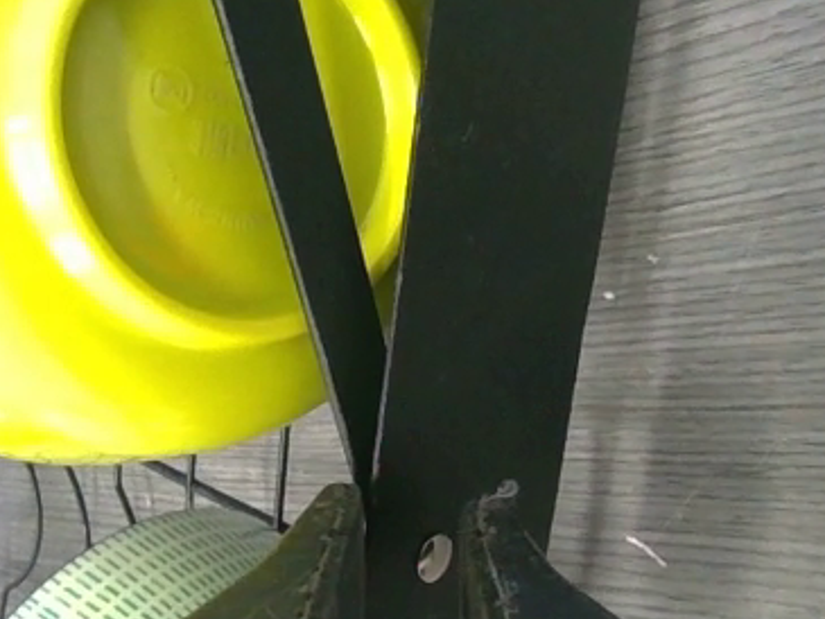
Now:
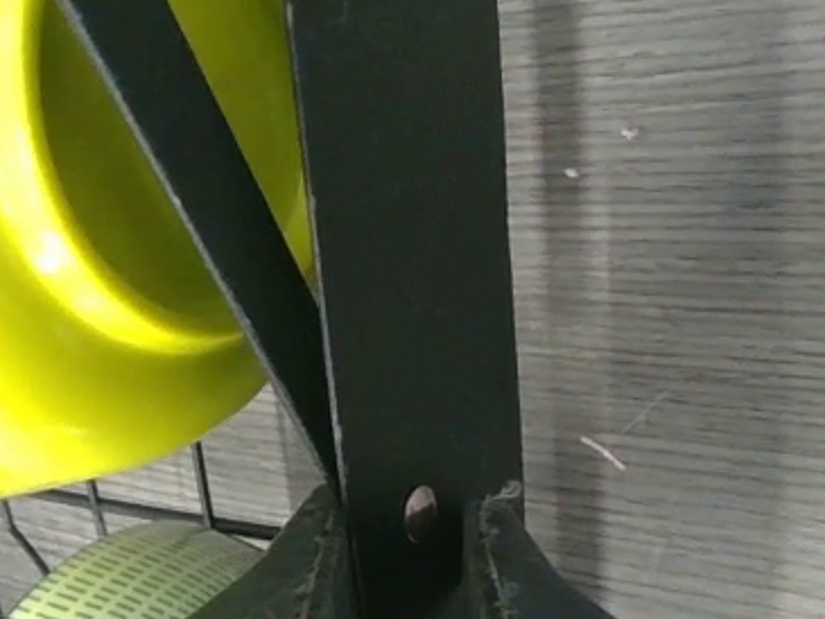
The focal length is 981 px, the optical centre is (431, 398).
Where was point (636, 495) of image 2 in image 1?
[676, 592]
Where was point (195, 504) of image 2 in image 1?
hidden
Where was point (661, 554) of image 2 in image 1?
out of view
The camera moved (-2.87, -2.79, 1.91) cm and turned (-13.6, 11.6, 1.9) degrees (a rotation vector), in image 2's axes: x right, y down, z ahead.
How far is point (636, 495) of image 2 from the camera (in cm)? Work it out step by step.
In image 1: (676, 592)
Lens distortion: small
Corrected for the turn = (676, 592) rotated by (13.6, -11.6, -1.9) degrees = (471, 349)
Shift in x = 471 − 636 = -165 px
Pixels from centre = 471 − 431 = 40 px
Depth = (focal length × move right − pixels from centre × move ahead) ÷ shift = (981 × (-2.87) − 40 × 1.91) ÷ (-165) = (-2815.47 − 76.4) ÷ (-165) = -2891.87 ÷ (-165) = 17.5 cm
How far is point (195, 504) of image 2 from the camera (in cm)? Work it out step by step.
In image 1: hidden, so can't triangulate
Depth ≈ 24.2 cm
